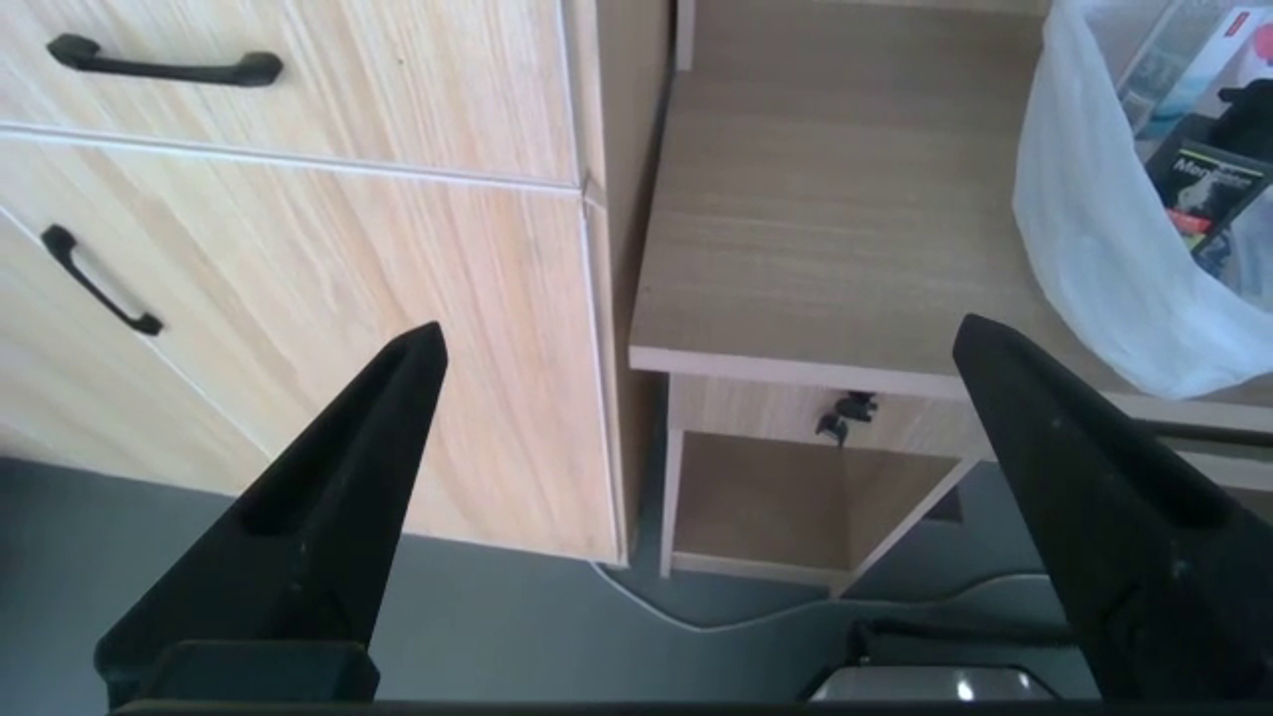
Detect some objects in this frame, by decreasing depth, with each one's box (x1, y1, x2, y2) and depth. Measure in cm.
- light wood cabinet: [0, 217, 269, 491], 78.6 cm
- wooden desk drawer unit: [631, 0, 1273, 591], 53.5 cm
- white plastic bag: [1014, 0, 1273, 398], 40.8 cm
- light wood cabinet: [0, 0, 670, 563], 38.2 cm
- wooden desk drawer unit: [0, 0, 575, 183], 33.6 cm

